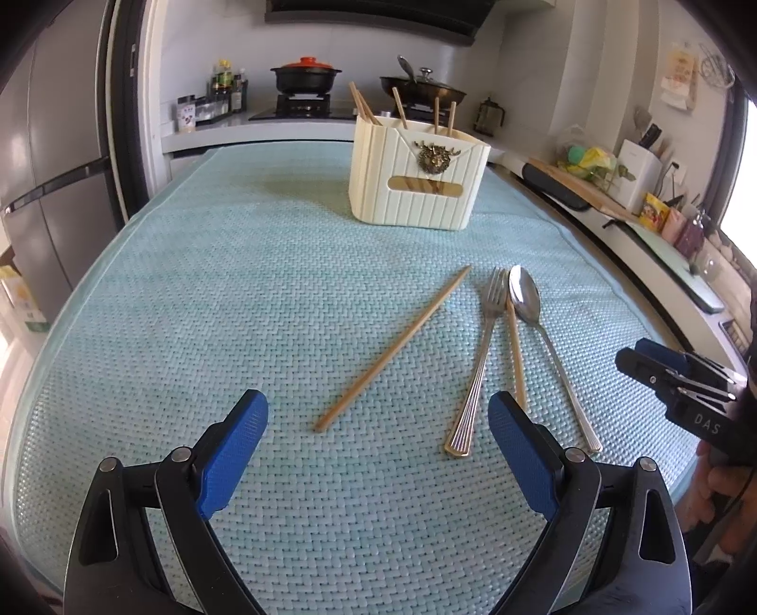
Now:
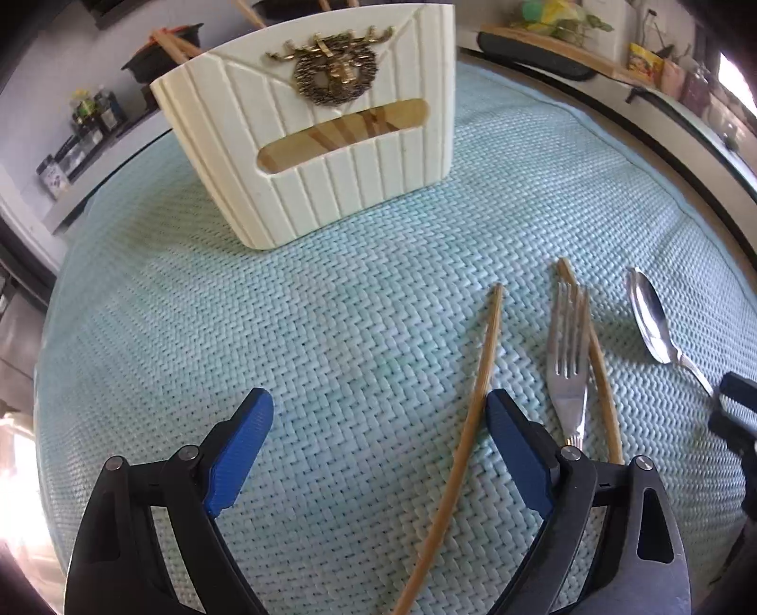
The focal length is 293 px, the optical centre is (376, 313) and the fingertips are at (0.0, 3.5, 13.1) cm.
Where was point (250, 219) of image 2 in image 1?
[369, 203]
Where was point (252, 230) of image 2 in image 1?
[366, 209]
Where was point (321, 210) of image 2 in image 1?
[400, 217]
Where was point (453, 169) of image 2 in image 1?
[467, 229]
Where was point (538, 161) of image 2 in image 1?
[516, 241]
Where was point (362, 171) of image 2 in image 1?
[425, 208]
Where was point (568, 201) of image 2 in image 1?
[522, 259]
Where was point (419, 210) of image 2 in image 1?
[443, 237]
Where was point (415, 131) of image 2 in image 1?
[454, 199]
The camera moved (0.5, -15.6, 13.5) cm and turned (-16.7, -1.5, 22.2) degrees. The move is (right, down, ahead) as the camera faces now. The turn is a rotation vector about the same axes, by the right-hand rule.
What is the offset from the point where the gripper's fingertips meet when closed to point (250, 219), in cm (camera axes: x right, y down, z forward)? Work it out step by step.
Match in image 1: (369, 203)
Lens distortion: noticeable, but triangulation still works here
Without the rotation = (369, 203) rotated by (16.7, 1.5, -22.2) degrees = (310, 105)
Disparity in y = 105 - 219 = -114 px
Pixels from centre = 105 - 313 = -208 px
Depth = (focal length × move down - pixels from centre × move ahead) / disparity = (293 × (-15.6) - (-208) × 13.5) / (-114) = (-4570.8 - (-2808)) / (-114) = -1762.8 / (-114) = 15.5 cm
Right of the camera ≈ -7.4 cm
Down from the camera ≈ -5.5 cm
Offset = (right, down, depth) - fingertips = (-7.4, -5.5, 15.5) - (0.0, 3.5, 13.1) = (-7.4, -9.0, 2.4) cm
Between the fingers? no
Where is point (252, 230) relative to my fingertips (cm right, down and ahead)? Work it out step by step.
Match in image 1: (366, 209)
Lens distortion: small
Without the rotation = (366, 209) rotated by (16.7, 1.5, -22.2) degrees = (310, 114)
Disparity in y = 114 - 230 = -116 px
Pixels from centre = 114 - 313 = -199 px
Depth = (focal length × move down - pixels from centre × move ahead) / disparity = (293 × (-15.6) - (-199) × 13.5) / (-116) = (-4570.8 - (-2686.5)) / (-116) = -1884.3 / (-116) = 16.2 cm
Right of the camera ≈ -7.5 cm
Down from the camera ≈ -5.1 cm
Offset = (right, down, depth) - fingertips = (-7.5, -5.1, 16.2) - (0.0, 3.5, 13.1) = (-7.5, -8.6, 3.1) cm
Between the fingers? no
